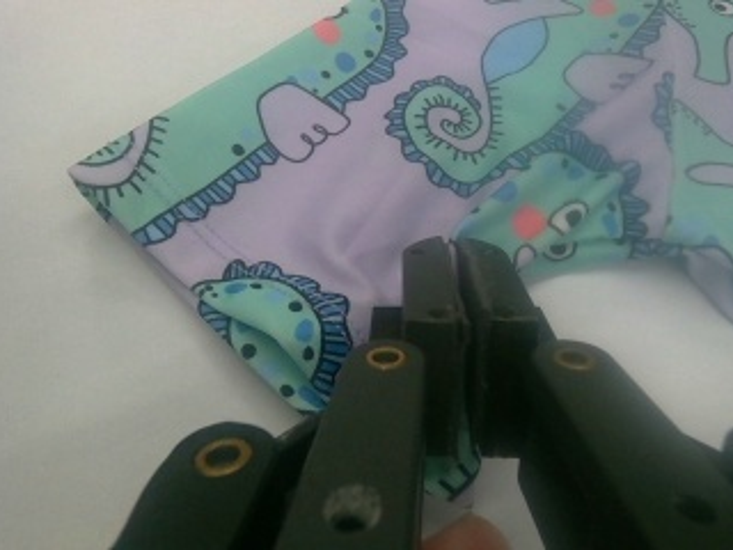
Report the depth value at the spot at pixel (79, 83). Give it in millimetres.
144 mm

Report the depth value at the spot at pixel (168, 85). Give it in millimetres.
144 mm

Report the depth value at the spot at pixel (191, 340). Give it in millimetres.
107 mm

